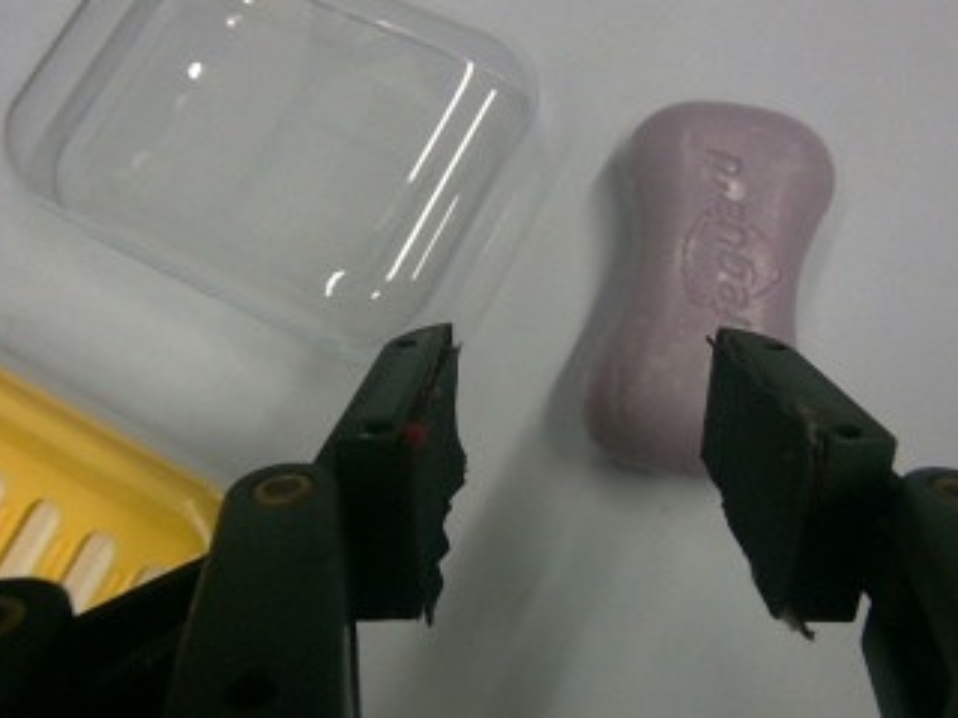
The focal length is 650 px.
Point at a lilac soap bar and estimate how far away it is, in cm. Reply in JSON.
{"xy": [728, 163], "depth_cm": 14.8}
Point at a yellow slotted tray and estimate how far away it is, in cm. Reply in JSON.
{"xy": [28, 495], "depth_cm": 16.3}
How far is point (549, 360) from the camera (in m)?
0.17
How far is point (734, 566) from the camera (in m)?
0.16
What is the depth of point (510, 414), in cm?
17.0
